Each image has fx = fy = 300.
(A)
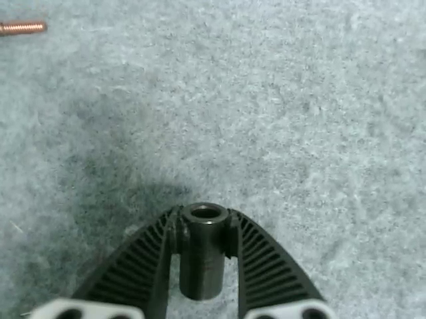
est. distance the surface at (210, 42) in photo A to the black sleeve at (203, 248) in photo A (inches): 6.6
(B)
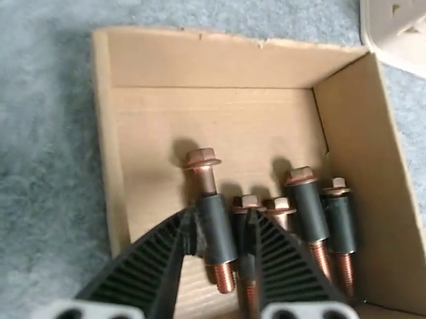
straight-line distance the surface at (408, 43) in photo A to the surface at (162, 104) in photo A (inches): 8.1
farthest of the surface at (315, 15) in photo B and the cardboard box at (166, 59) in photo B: surface at (315, 15) in photo B
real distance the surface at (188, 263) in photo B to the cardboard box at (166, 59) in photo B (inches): 4.1
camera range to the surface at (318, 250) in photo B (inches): 7.0
